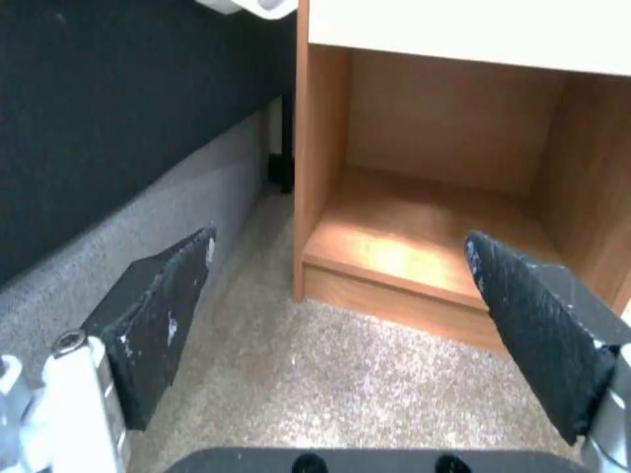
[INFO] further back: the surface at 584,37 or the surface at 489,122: the surface at 489,122
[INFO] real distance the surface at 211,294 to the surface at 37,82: 33.4 centimetres
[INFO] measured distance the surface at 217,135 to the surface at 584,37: 37.9 centimetres
